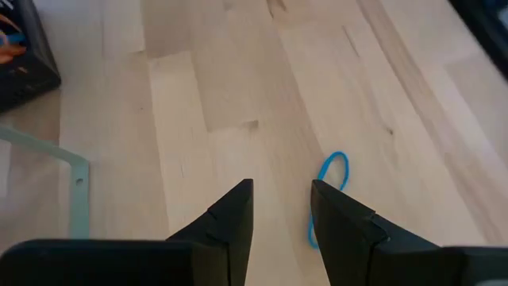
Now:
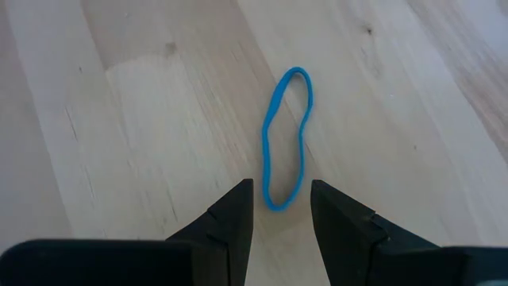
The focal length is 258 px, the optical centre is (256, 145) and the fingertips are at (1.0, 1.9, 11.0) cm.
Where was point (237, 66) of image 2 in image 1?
[299, 144]
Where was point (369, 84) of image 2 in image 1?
[388, 170]
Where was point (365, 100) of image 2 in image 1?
[385, 181]
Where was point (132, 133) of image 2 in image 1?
[221, 179]
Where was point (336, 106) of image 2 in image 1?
[364, 182]
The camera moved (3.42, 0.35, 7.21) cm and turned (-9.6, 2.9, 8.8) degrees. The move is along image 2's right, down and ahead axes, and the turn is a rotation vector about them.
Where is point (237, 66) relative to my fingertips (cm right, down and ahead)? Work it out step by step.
Same point in image 1: (299, 144)
Lens distortion: small
Corrected for the turn = (299, 144) rotated by (9.6, -2.9, -8.8) degrees = (282, 95)
Parallax in x = 282 − 237 = 45 px
Pixels from centre = 282 − 256 = 26 px
Depth = (focal length × move right − pixels from centre × move ahead) ÷ parallax = (258 × 3.42 − 26 × 7.21) ÷ 45 = (882.36 − 187.46) ÷ 45 = 694.9 ÷ 45 = 15.4 cm
Right of the camera = (x − centre x) × depth ÷ focal length = (237 − 256) × 15.4 ÷ 258 = -1.1 cm
Down from the camera = (y − centre y) × depth ÷ focal length = (66 − 145) × 15.4 ÷ 258 = -4.7 cm
Offset = (right, down, depth) − fingertips = (-1.1, -4.7, 15.4) − (1.0, 1.9, 11.0) = (-2.1, -6.6, 4.4) cm
Between the fingers? no
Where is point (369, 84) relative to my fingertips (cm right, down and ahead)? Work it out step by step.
Same point in image 1: (388, 170)
Lens distortion: small
Corrected for the turn = (388, 170) rotated by (9.6, -2.9, -8.8) degrees = (371, 108)
Parallax in y = 108 − 84 = 24 px
Pixels from centre = 108 − 145 = -37 px
Depth = (focal length × move down − pixels from centre × move ahead) ÷ parallax = (258 × 0.35 − (-37) × 7.21) ÷ 24 = (90.3 − (-266.77)) ÷ 24 = 357.07 ÷ 24 = 14.9 cm
Right of the camera = (x − centre x) × depth ÷ focal length = (369 − 256) × 14.9 ÷ 258 = 6.5 cm
Down from the camera = (y − centre y) × depth ÷ focal length = (84 − 145) × 14.9 ÷ 258 = -3.5 cm
Offset = (right, down, depth) − fingertips = (6.5, -3.5, 14.9) − (1.0, 1.9, 11.0) = (5.5, -5.4, 3.9) cm
Between the fingers? no
